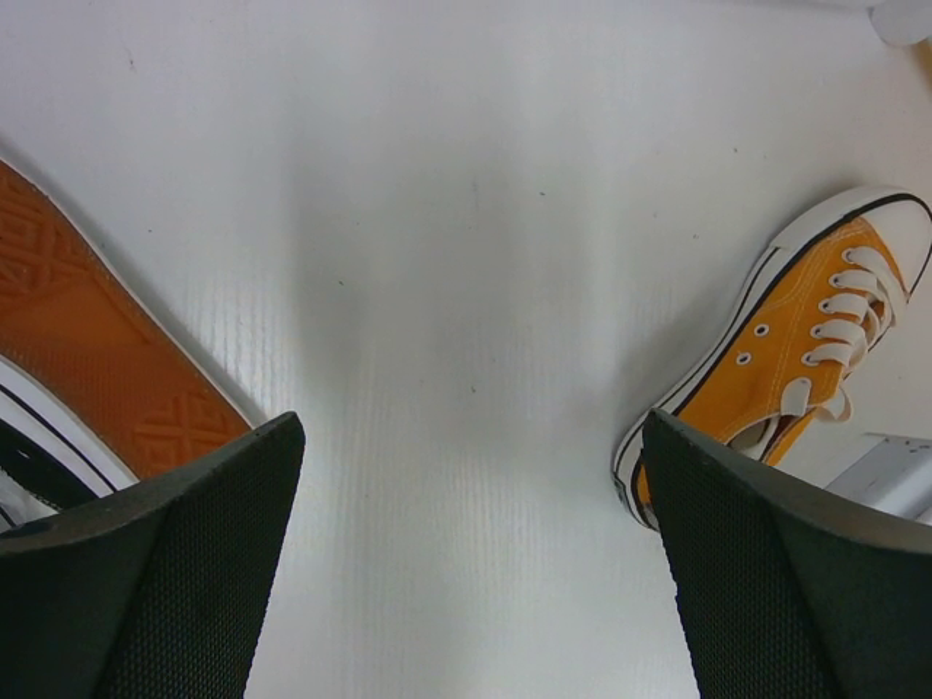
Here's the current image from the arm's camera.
- How far am I from the orange shoe at (836, 277), measured at the fingertips?
- approximately 0.261 m
